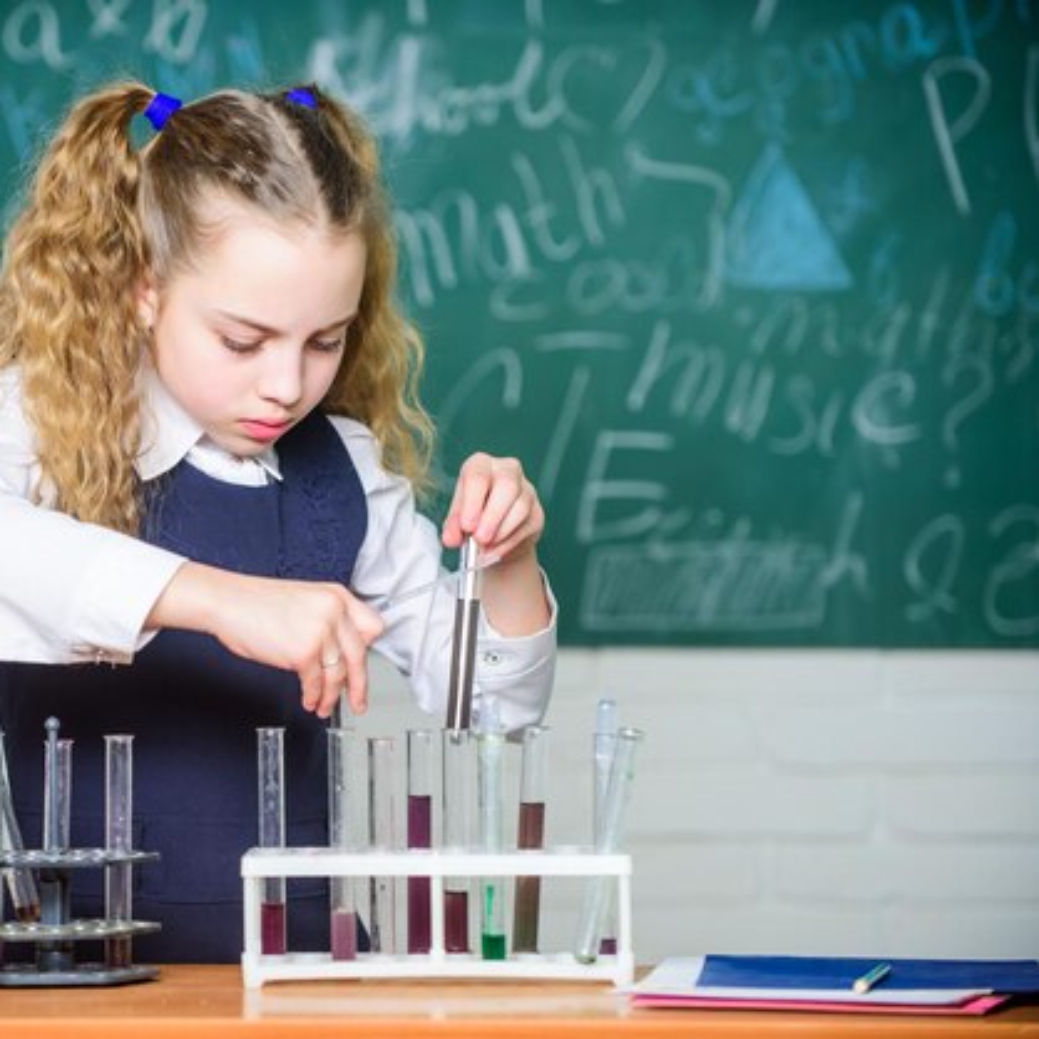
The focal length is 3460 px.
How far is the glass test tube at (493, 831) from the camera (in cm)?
219.5
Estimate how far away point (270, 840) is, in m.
2.251
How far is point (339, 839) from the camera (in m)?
2.225
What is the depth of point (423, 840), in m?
2.212
